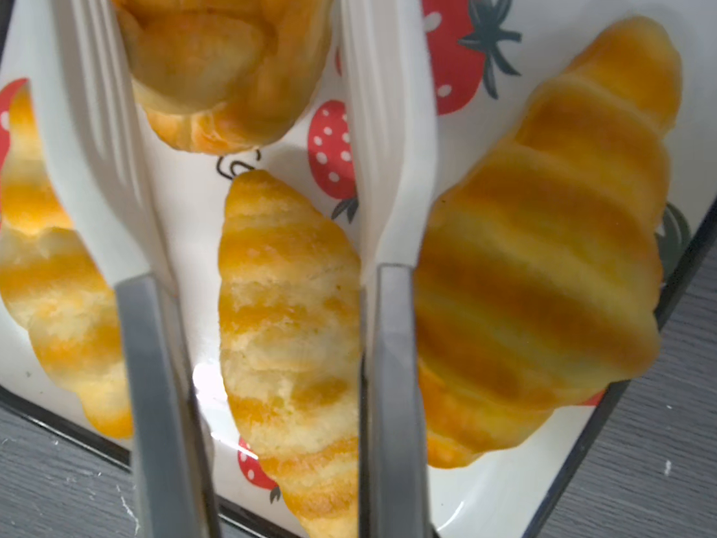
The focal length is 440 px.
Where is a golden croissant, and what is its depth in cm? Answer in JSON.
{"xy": [289, 267], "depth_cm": 14.4}
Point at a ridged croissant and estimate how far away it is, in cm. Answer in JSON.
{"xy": [56, 293], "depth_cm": 15.4}
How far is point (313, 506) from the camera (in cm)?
15.7
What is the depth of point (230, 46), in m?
0.107
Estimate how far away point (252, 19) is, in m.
0.110
